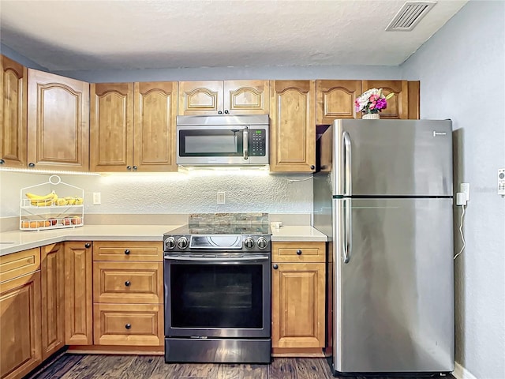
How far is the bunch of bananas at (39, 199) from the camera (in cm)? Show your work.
Endpoints: (27, 198), (57, 196)
Real span ≈ 25.4 cm
Span in pixels = √((57 − 27)² + (198 − 196)²) = 30 px
Focal length ≈ 300 px
Distance from the camera = focal length × real span ÷ span in pixels = 300 × 25.4 ÷ 30 = 254.0 cm
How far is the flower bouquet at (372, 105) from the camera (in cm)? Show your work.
Endpoints: (355, 111), (394, 94)
Real span ≈ 30.7 cm
Span in pixels = √((394 − 355)² + (111 − 94)²) = 43 px
Distance from the camera = focal length × real span ÷ span in pixels = 300 × 30.7 ÷ 43 = 214.2 cm
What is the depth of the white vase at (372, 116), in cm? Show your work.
Endpoints: (362, 116), (379, 116)
Real span ≈ 12.5 cm
Span in pixels = 379 − 362 = 17 px
Distance from the camera = focal length × real span ÷ span in pixels = 300 × 12.5 ÷ 17 = 220.6 cm
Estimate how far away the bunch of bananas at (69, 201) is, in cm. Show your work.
Endpoints: (53, 200), (83, 199)
Real span ≈ 27.5 cm
Span in pixels = √((83 − 53)² + (200 − 199)²) = 30 px
Distance from the camera = focal length × real span ÷ span in pixels = 300 × 27.5 ÷ 30 = 275.0 cm
